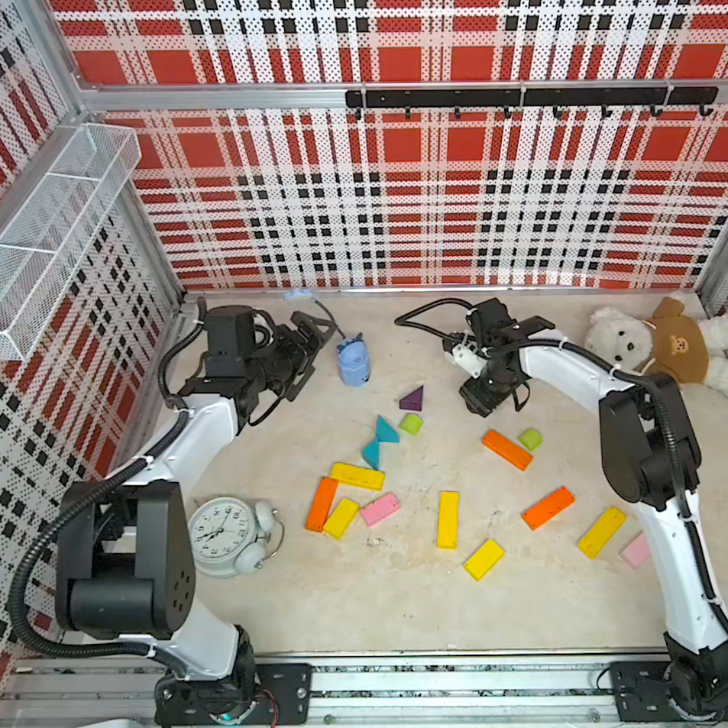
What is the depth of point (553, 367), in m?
0.712
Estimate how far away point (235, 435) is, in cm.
65.5
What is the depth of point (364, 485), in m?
0.944
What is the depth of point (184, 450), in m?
0.541
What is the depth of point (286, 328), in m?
0.813
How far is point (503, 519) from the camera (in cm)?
90.8
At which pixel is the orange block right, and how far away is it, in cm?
(540, 512), 90.8 cm
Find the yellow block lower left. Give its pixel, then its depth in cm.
(345, 512), 90.9 cm
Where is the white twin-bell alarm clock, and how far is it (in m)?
(231, 538), 0.847 m
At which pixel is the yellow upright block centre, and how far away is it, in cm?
(449, 537), 88.1 cm
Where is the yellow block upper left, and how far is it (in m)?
(367, 479), 0.942 m
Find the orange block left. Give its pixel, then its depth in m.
(325, 493), 0.935 m
